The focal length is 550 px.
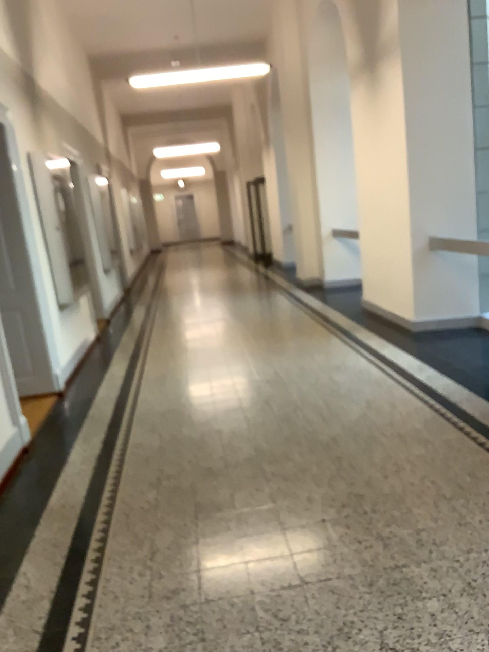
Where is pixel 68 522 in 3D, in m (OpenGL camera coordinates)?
(-0.91, -1.01, -2.83)

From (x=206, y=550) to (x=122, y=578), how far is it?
1.22ft

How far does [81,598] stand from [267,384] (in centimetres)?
251

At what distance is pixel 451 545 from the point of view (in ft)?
7.56

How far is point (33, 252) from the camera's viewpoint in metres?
4.78

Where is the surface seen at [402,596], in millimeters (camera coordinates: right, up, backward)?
(582, -1008, -2049)

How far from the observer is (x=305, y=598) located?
209cm

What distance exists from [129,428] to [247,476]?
4.01 feet

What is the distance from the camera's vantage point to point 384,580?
7.01 feet

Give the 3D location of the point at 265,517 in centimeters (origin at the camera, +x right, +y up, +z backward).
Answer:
(9, -93, -266)

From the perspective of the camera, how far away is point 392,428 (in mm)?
3471

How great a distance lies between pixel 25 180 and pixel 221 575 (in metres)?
3.79

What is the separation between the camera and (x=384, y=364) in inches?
185

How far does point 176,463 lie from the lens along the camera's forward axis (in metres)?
3.33

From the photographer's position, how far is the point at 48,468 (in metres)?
3.45

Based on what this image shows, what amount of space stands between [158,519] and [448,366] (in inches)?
108

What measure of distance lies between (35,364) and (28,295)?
0.60 metres

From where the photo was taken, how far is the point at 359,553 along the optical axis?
2.31 meters
